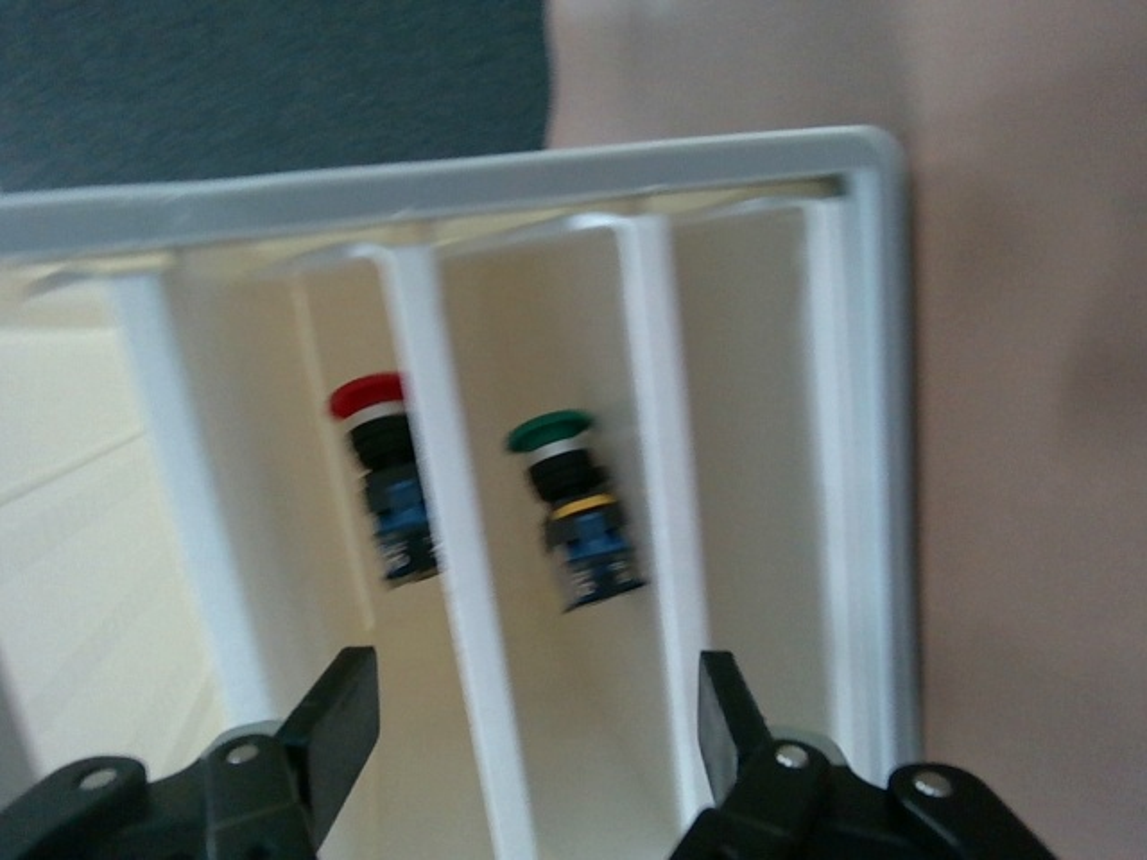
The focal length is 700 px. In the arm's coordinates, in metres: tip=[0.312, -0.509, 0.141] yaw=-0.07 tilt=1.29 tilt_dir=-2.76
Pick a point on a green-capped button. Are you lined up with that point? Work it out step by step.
Green-capped button: pixel (560, 425)
Spot straight below the gripper: (1015, 566)
Gap right in the picture ≈ -0.131 m
Gap up in the picture ≈ -0.002 m
Picture right, in the arm's axes = (cos(yaw), sin(yaw)) = (cos(-0.07), sin(-0.07)) = (0.998, -0.070)
Picture up, in the arm's axes = (-sin(yaw), cos(yaw)) = (0.070, 0.998)
Move = gap right * picture right + gap up * picture up = -0.131 * (0.998, -0.070) + (-0.002) * (0.070, 0.998) = (-0.131, 0.007) m
Goal = tip + move = (0.312, -0.509) + (-0.131, 0.007) = (0.181, -0.502) m
Length of the move = sqrt((-0.131)^2 + 0.007^2) = 0.131 m
Lined up (within 0.02 m)? 0.131 >= 0.02, so no
